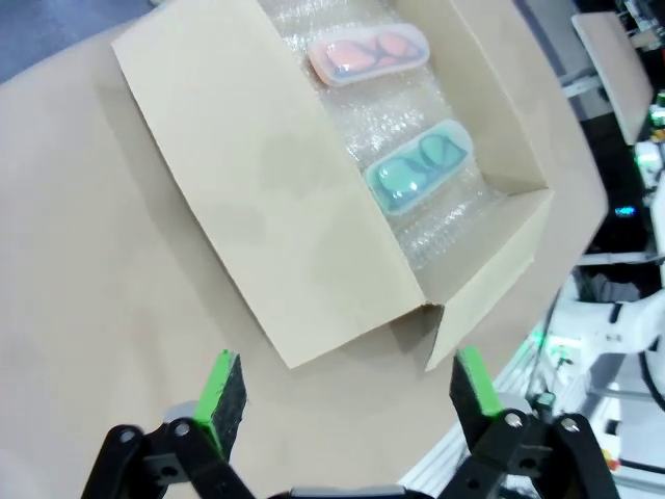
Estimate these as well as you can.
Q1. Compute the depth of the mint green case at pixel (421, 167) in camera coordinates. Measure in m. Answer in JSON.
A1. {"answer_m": 0.400}

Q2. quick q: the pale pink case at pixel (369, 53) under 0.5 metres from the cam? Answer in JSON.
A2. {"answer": true}

